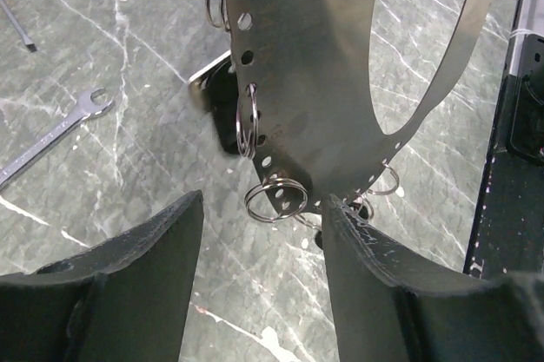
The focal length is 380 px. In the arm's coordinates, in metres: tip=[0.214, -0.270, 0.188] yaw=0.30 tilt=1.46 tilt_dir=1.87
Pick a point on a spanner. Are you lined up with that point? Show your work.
Spanner: pixel (31, 158)
Going straight down, the gripper lands at: (261, 200)
Offset right in the picture ≈ -0.202 m
Offset up in the picture ≈ 0.109 m
Picture right, in the arm's axes = (cos(yaw), sin(yaw)) = (cos(0.30), sin(0.30)) = (0.955, 0.296)
Picture up, in the arm's axes = (-sin(yaw), cos(yaw)) = (-0.296, 0.955)
Move = offset right × picture right + offset up × picture up = -0.202 × (0.955, 0.296) + 0.109 × (-0.296, 0.955) = (-0.225, 0.044) m
Goal = tip + move = (0.214, -0.270) + (-0.225, 0.044) = (-0.011, -0.226) m
Length of the move = √((-0.225)² + 0.044²) = 0.229 m
Lined up (within 0.02 m)? 0.229 ≥ 0.02, so no
